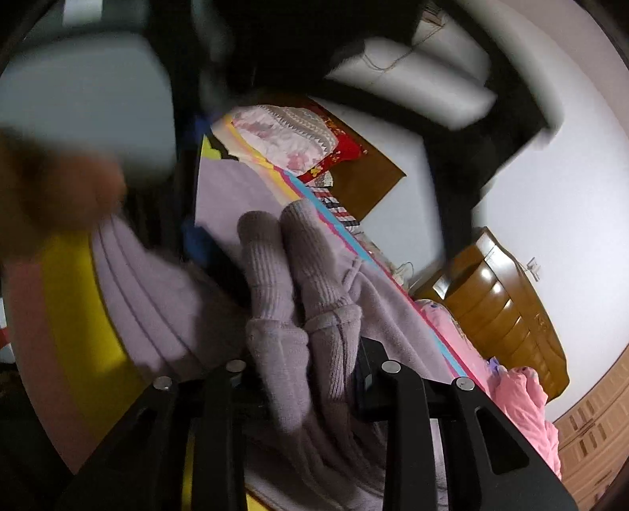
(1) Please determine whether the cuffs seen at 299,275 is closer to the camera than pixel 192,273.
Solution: Yes
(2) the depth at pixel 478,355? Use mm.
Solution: 1193
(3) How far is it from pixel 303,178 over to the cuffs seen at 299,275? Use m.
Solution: 1.237
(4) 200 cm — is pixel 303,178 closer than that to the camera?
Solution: Yes
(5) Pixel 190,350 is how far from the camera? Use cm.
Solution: 10.3
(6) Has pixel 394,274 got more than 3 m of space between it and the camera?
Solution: No
